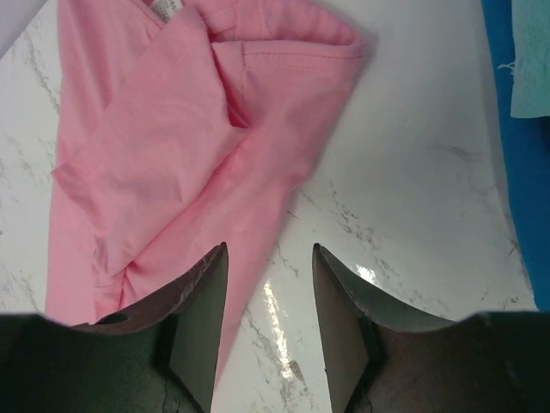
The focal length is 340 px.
1. Depth order question: does the surface at (316, 116) come after the pink cloth seen at (173, 155) going away from the camera? True or false?
false
2. So how far is the surface at (86, 174) from the pink cloth seen at (173, 155)? Don't use digits.
ten centimetres
3. What is the depth value of the surface at (437, 236)? Don't use digits.
fifteen centimetres
4. How big is the depth gap between the surface at (150, 177) and the surface at (341, 283)? Don't use digits.
fourteen centimetres
5. depth of the surface at (86, 174)
Don't use digits.
twenty-seven centimetres
